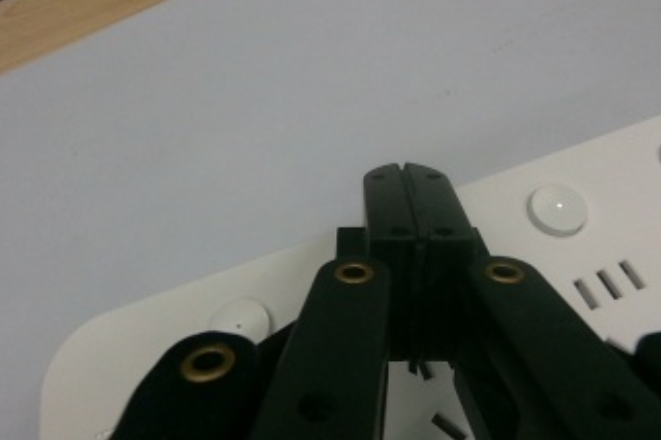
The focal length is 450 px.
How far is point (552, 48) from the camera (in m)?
0.201
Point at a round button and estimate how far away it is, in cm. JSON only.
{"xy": [558, 209], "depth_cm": 11.6}
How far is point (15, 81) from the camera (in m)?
0.198
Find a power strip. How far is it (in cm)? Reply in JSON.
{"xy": [655, 246], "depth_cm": 11.2}
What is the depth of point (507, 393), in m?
0.066
